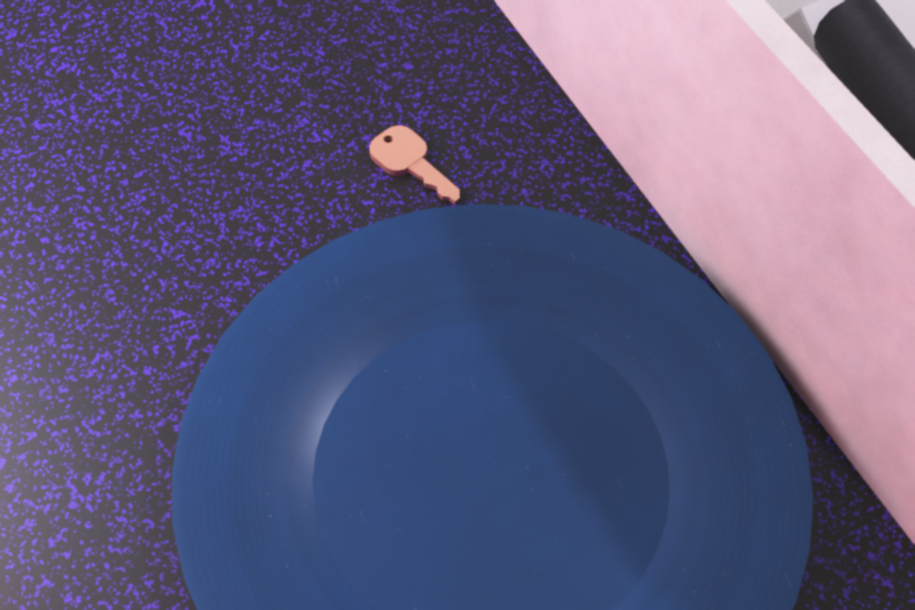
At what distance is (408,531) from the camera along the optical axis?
0.41m

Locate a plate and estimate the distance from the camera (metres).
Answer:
(490, 431), 0.434 metres

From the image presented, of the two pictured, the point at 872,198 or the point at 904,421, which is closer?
the point at 872,198

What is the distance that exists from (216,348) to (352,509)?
76 millimetres

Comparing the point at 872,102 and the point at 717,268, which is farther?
the point at 717,268

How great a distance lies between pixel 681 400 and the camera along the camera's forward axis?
1.432 feet

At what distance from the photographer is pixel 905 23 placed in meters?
0.47

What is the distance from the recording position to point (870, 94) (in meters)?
0.42

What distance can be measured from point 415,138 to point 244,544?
7.32 inches

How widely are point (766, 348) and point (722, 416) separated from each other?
0.04m

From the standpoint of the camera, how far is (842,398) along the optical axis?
0.42m

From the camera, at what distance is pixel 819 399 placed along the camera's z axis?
43.6 centimetres

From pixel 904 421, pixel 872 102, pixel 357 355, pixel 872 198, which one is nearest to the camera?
pixel 872 198

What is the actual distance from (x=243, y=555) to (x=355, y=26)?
25.0cm

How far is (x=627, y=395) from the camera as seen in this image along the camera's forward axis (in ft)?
1.45

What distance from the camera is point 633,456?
1.409 ft

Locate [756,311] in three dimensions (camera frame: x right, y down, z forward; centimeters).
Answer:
(10.9, 0.2, 45.0)

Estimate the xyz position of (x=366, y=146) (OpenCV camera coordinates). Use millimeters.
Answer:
(-37, -65, 507)
